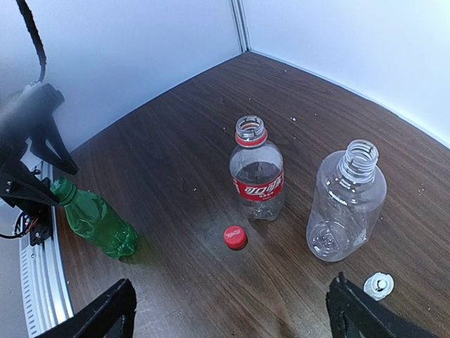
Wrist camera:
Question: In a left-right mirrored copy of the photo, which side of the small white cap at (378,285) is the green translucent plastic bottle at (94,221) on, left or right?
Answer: right

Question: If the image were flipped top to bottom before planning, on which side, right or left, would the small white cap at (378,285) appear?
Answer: right

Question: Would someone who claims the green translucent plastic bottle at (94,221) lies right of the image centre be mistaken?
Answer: yes

